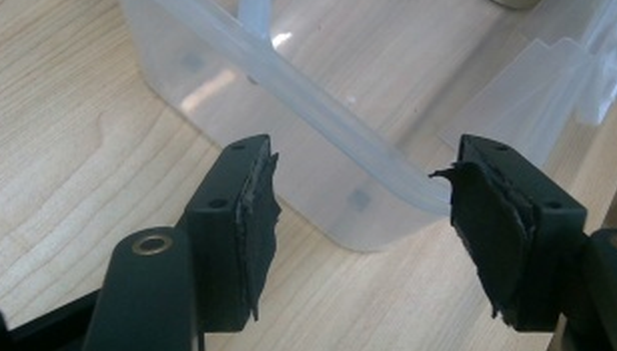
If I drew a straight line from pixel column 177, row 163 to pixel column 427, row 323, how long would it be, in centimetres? around 15.2 centimetres
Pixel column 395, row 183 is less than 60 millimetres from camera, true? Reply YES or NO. NO
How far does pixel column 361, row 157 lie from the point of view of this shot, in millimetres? around 137 millimetres
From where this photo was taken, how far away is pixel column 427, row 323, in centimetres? around 22.0 centimetres
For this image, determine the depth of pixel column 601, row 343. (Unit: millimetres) around 68 millimetres
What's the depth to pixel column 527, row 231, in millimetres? around 77 millimetres
